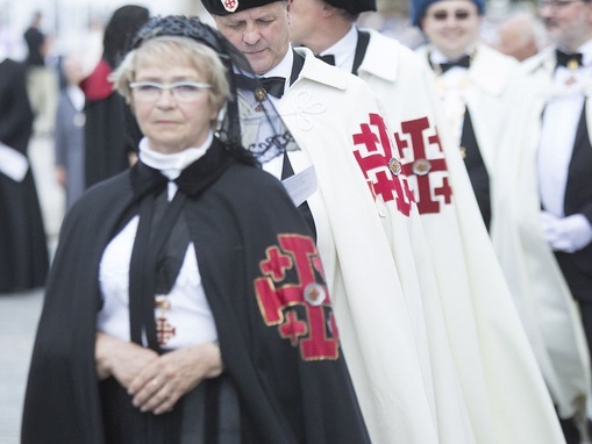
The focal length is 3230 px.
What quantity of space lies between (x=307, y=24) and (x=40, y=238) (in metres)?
14.6

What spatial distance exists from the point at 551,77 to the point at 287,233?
21.8 ft

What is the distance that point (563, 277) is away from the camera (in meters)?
13.7

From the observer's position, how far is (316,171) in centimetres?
946

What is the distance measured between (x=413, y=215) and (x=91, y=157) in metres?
5.90

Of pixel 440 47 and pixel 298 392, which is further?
pixel 440 47

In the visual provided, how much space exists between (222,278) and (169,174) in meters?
0.38

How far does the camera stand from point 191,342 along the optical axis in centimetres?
727

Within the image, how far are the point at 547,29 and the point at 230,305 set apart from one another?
697 cm

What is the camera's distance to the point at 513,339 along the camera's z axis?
11.3m

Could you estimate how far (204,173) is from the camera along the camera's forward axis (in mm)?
7467

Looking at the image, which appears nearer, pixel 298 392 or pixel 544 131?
pixel 298 392

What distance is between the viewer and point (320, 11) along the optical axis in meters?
11.4

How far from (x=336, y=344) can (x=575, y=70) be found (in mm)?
6446

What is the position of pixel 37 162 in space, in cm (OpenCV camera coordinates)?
(-372, -86, 4651)

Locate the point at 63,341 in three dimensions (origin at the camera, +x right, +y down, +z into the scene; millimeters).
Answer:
(-525, 269, 7299)

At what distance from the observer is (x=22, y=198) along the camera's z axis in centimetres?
2558

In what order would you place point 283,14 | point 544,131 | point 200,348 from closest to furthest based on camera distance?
point 200,348 < point 283,14 < point 544,131

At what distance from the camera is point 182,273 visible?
727 centimetres

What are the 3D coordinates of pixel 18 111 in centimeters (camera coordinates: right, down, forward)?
(-214, -86, 2494)

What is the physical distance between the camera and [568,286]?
13719 mm

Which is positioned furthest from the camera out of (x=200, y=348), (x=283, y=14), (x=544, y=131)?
(x=544, y=131)

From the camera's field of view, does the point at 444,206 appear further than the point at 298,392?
Yes
